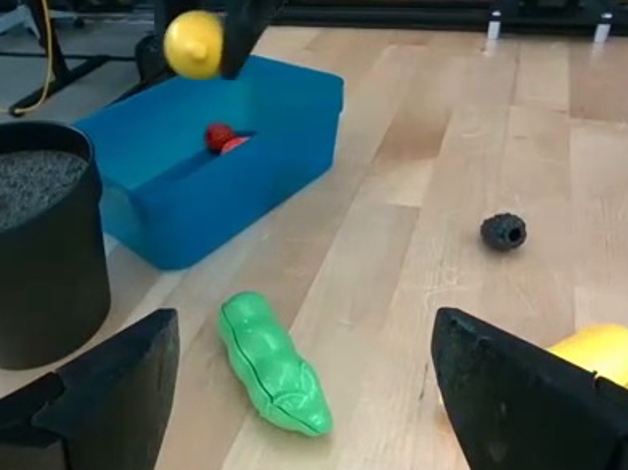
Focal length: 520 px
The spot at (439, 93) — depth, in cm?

51 cm

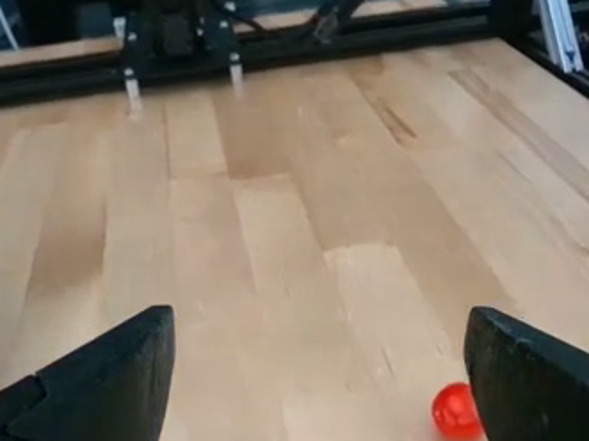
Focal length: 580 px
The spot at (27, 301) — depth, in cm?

35 cm

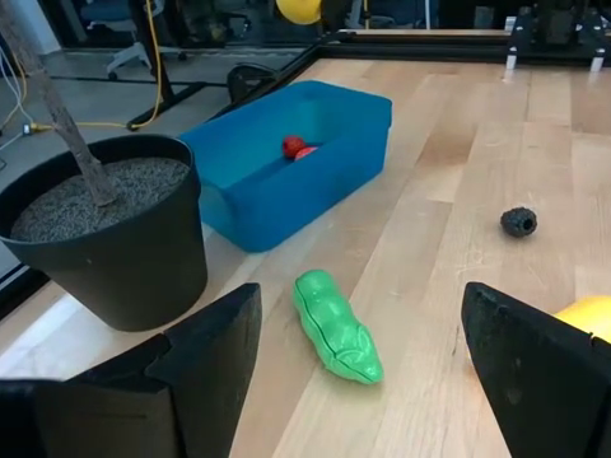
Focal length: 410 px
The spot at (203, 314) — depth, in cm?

9 cm

